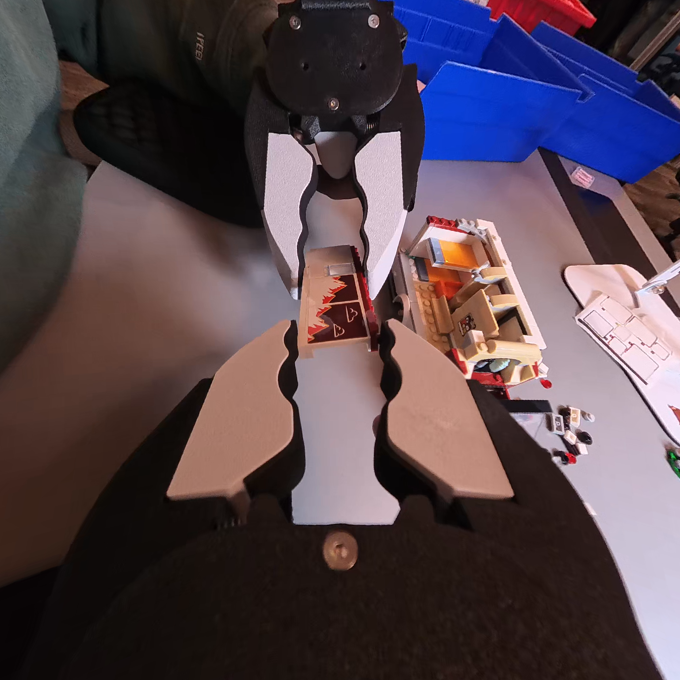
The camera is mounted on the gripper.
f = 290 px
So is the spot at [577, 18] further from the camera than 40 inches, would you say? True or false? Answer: false
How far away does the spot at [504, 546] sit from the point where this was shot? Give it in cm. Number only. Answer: 5.3
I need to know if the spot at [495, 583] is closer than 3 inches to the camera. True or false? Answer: true
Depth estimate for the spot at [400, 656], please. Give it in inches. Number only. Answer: 1.5
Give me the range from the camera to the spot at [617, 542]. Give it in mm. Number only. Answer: 214
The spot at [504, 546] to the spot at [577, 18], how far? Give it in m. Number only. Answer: 0.919
